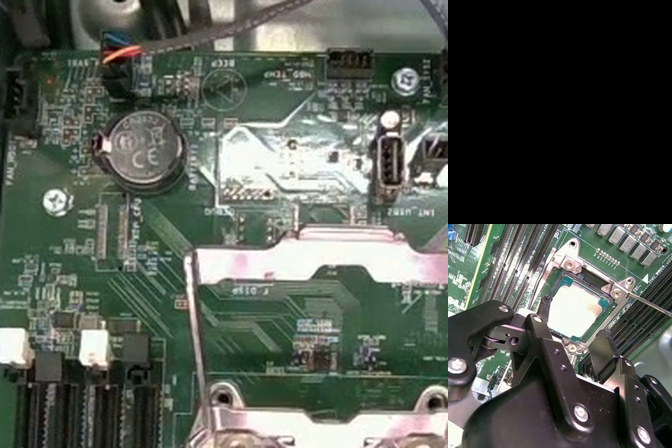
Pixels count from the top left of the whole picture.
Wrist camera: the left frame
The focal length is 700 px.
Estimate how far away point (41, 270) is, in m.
0.188
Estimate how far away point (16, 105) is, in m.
0.186
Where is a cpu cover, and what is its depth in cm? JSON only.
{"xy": [344, 249], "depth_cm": 13.1}
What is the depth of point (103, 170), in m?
0.191
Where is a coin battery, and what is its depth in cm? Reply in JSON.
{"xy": [145, 148], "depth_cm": 18.5}
